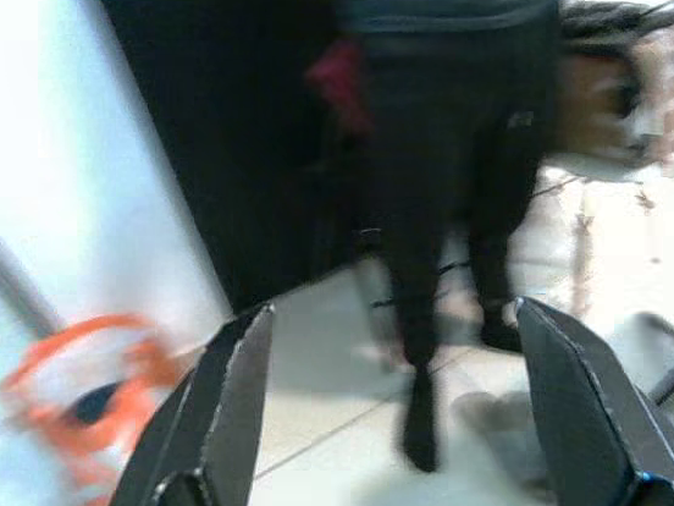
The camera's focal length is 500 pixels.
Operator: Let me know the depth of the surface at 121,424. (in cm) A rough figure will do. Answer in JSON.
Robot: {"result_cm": 85}
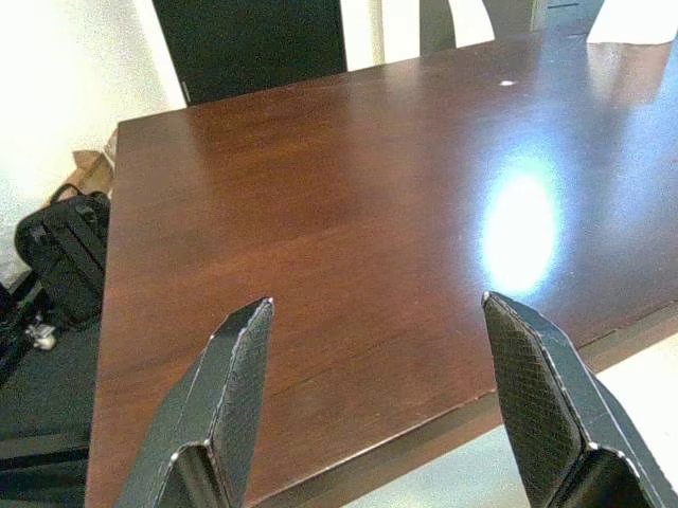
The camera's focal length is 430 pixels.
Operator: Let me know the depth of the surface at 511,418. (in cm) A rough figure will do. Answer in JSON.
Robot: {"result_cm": 9}
